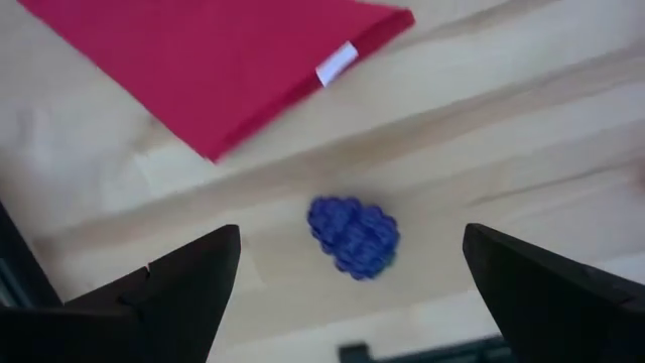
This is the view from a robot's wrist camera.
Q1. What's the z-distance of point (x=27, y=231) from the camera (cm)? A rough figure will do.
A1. 27 centimeters from the camera.

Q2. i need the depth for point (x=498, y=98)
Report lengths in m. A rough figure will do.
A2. It's 0.21 meters away.

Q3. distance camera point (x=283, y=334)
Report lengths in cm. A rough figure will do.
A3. Roughly 27 centimeters.

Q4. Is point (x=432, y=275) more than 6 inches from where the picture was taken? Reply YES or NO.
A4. YES.

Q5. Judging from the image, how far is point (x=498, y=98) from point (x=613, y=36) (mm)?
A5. Just about 71 millimeters.

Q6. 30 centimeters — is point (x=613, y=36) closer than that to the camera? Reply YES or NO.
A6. YES.

